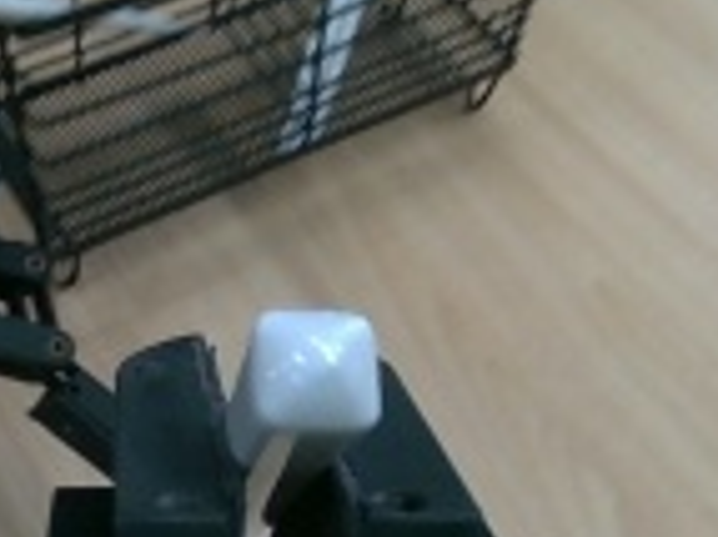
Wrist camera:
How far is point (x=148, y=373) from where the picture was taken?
10cm
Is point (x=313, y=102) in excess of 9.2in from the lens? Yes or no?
Yes
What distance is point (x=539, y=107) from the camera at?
48cm
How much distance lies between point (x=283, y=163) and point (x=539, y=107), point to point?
12cm
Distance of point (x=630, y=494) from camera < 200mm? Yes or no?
No
